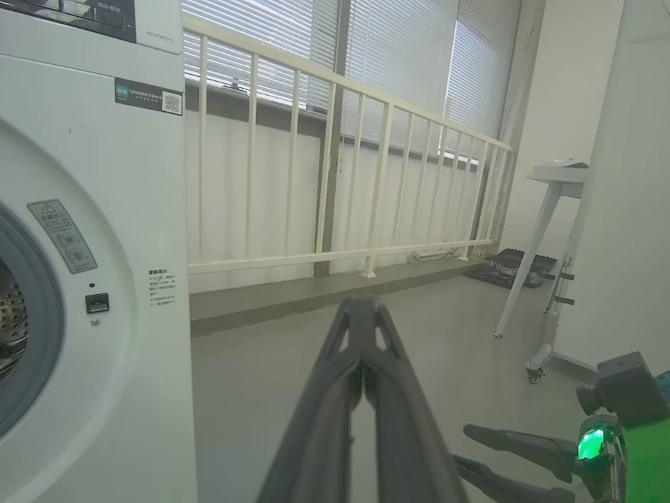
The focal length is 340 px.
How much farther away does the point at (401, 52) sit than the grey warning sticker at (61, 237)?
1) 1.34 meters
2) 2.18 meters
3) 3.53 meters
4) 5.73 meters
1) 1.34 meters
How far does the point at (248, 334) lie from the point of view of this shot?
1) 2.66 meters
2) 1.30 meters
2) 1.30 meters
what depth is the black label at (147, 96) at
1) 0.20 meters
2) 0.06 meters
3) 0.37 meters
4) 0.11 meters
3) 0.37 meters
How far away does the point at (50, 112) sit from the point where this was shot?
1) 0.32 meters
2) 0.09 meters
3) 0.05 meters
4) 0.17 meters
1) 0.32 meters
